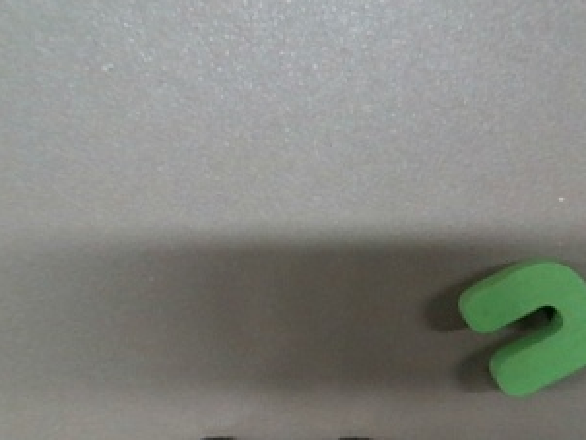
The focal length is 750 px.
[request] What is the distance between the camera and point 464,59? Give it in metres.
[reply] About 0.148 m.
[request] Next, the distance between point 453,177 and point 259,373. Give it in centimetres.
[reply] That's roughly 5.6 cm.
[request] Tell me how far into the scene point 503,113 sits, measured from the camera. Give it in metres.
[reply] Around 0.148 m.
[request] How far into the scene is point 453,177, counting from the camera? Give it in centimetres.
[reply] Maybe 15.0 cm.
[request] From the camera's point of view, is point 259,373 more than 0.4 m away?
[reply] no
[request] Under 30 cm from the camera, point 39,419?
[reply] yes
